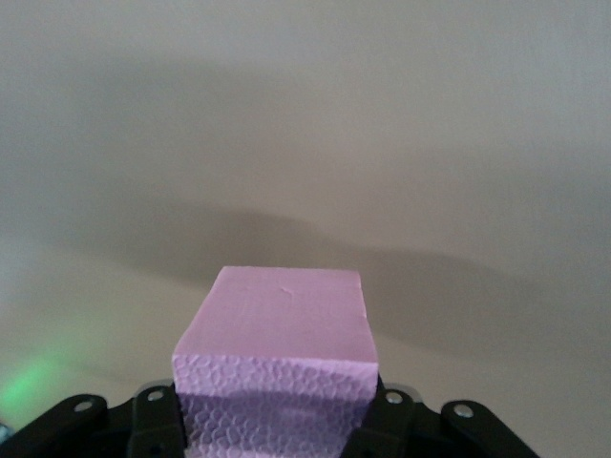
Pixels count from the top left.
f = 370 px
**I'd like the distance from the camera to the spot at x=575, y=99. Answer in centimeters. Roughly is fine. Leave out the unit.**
19

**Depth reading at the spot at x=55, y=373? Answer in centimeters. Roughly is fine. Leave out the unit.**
36

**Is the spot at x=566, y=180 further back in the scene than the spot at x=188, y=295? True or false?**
False

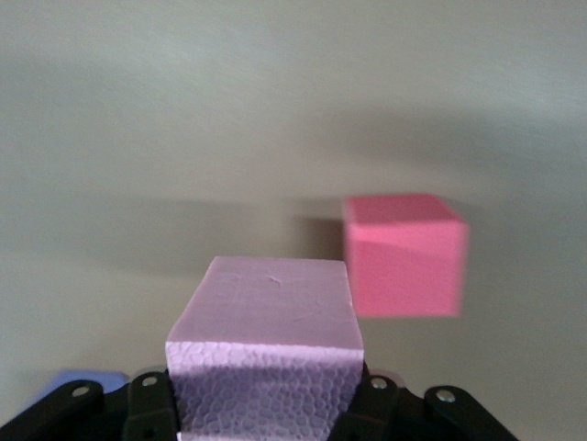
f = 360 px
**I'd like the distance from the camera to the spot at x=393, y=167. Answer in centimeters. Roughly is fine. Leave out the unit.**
24

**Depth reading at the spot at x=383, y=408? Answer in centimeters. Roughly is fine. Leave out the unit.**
10

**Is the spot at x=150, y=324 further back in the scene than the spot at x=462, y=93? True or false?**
True

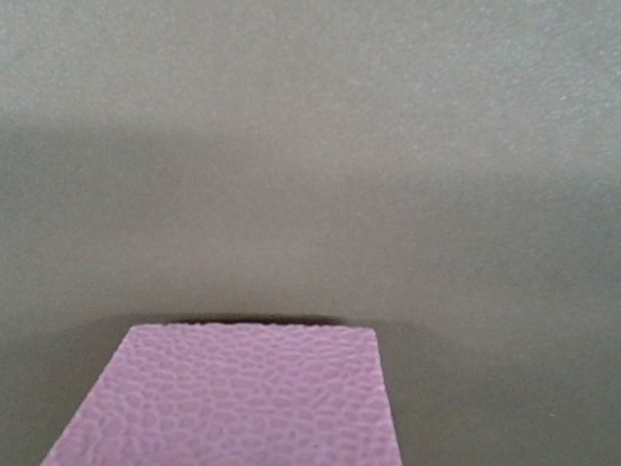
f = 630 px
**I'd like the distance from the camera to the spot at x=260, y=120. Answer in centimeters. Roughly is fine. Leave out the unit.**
15

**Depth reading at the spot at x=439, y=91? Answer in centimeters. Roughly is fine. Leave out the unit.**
15

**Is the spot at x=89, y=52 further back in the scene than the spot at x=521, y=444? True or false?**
False

